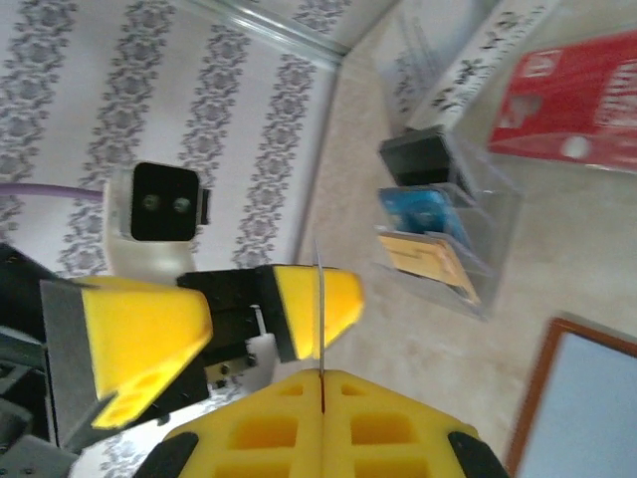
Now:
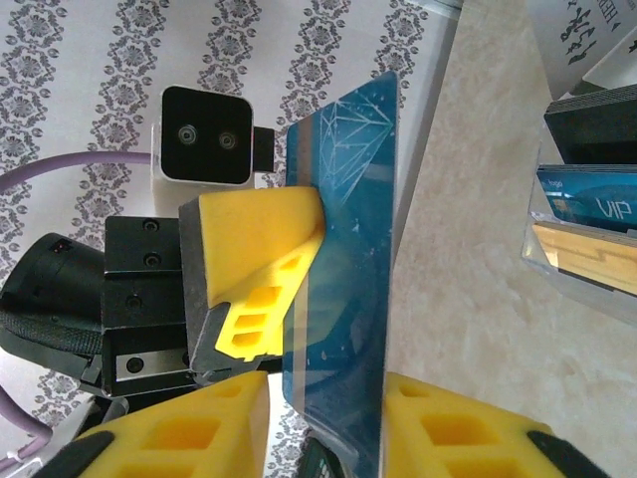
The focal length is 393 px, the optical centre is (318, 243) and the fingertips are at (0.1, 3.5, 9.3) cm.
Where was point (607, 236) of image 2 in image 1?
[418, 238]
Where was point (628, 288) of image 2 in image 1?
[434, 276]
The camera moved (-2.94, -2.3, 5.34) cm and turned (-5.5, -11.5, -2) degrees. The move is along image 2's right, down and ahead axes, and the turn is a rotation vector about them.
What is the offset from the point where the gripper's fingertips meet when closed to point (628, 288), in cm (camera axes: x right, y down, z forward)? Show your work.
In image 1: (434, 276)
Lens distortion: small
Corrected for the turn = (434, 276) rotated by (5.5, 11.5, 2) degrees = (525, 245)
Parallax in x = 525 - 628 = -103 px
Pixels from centre = 525 - 318 = 207 px
Depth = (focal length × move right - pixels from centre × move ahead) / parallax = (393 × (-2.94) - 207 × 5.34) / (-103) = (-1155.42 - 1105.38) / (-103) = -2260.8 / (-103) = 21.9 cm
Right of the camera ≈ 17.5 cm
Down from the camera ≈ 2.6 cm
Offset = (right, down, depth) - fingertips = (17.5, 2.6, 21.9) - (0.1, 3.5, 9.3) = (17.4, -0.9, 12.6) cm
Between the fingers? no
